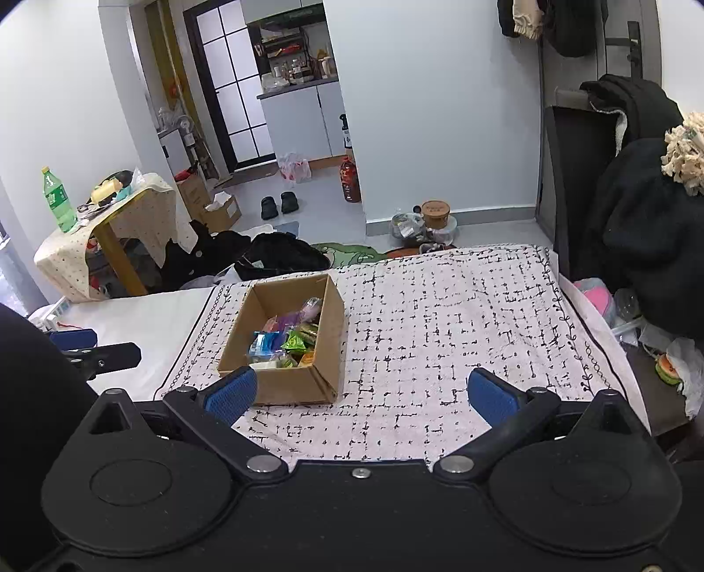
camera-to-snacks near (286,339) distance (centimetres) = 54.5
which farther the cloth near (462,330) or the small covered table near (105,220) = small covered table
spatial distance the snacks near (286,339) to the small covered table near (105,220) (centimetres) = 69.2
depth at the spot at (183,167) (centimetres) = 256.8
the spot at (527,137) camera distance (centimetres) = 131.5
